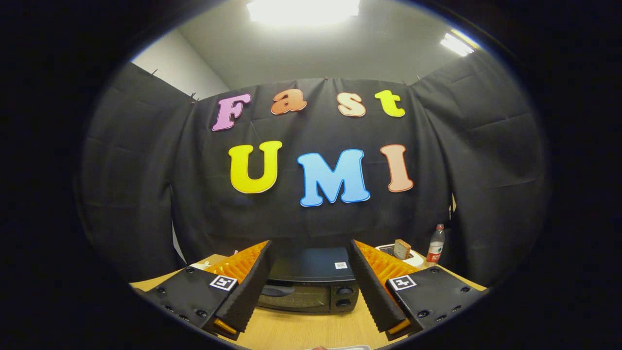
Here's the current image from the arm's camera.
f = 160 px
the surface at 212,222 z distance from camera: 28.2 inches.
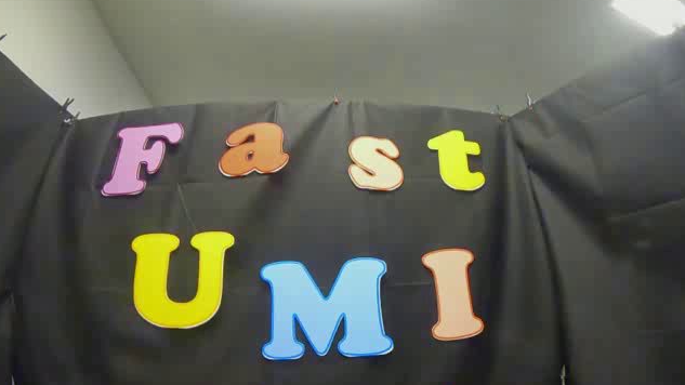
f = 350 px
the white ceiling at 524,47 z distance from camera: 67.5 inches.
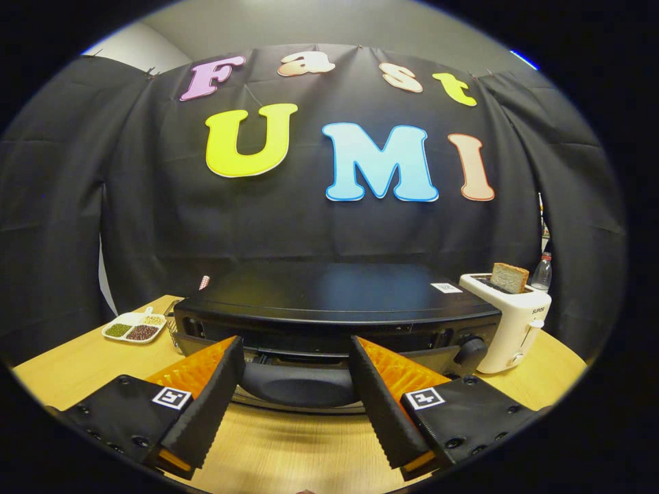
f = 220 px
the black toaster oven at 329,291 z distance from camera: 9.2 inches.
